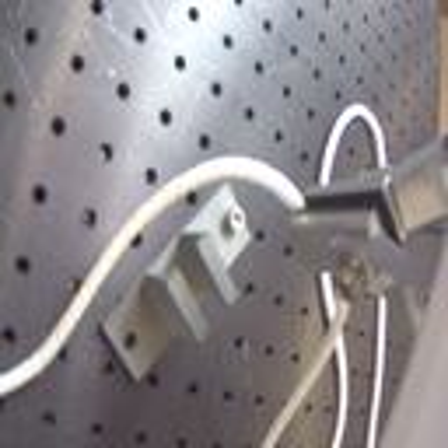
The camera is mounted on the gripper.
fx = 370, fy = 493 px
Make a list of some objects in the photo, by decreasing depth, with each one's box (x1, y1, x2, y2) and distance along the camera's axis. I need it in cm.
- white cable: [318, 105, 388, 448], 26.3 cm
- gray metal bracket: [102, 186, 252, 382], 16.8 cm

